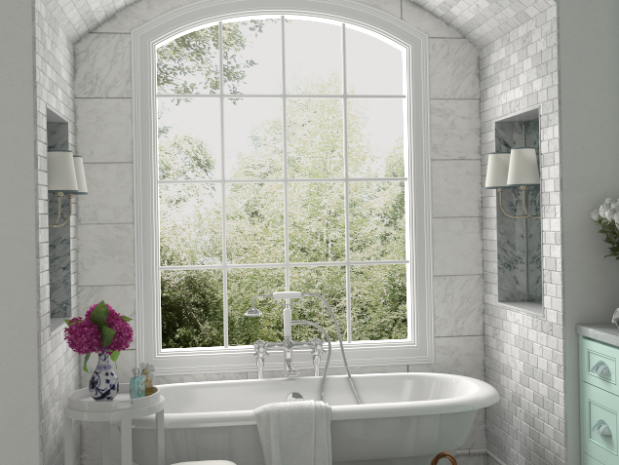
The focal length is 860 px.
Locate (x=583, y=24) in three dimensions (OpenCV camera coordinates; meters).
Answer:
(1.37, -1.04, 4.25)

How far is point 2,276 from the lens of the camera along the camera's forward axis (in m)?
3.93

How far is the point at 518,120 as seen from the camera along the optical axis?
200 inches

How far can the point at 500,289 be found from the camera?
17.0 feet

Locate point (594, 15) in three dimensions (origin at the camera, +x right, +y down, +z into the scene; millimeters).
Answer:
(1425, -1088, 4259)

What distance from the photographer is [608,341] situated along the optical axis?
3.93 meters

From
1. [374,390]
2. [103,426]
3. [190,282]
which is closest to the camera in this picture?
[103,426]

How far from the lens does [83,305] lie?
5161 millimetres

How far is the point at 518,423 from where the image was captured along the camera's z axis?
16.1 feet

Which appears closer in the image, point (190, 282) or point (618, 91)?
point (618, 91)

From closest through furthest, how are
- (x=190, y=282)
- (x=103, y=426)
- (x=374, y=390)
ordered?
(x=103, y=426), (x=374, y=390), (x=190, y=282)

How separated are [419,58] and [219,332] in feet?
18.8

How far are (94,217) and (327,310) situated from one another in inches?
222

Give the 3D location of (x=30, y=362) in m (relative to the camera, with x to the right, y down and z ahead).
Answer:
(-1.26, 0.58, 3.95)

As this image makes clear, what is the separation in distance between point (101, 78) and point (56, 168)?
106cm

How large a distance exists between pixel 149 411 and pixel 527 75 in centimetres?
262

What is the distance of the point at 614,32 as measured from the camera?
14.0 feet

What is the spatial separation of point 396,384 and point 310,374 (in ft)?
1.83

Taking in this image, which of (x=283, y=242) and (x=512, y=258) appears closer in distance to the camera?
(x=512, y=258)

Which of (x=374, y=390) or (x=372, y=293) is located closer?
(x=374, y=390)

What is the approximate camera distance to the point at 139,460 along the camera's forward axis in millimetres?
4358

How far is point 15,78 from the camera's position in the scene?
3923 millimetres

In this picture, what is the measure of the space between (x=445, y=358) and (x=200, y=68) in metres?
5.95
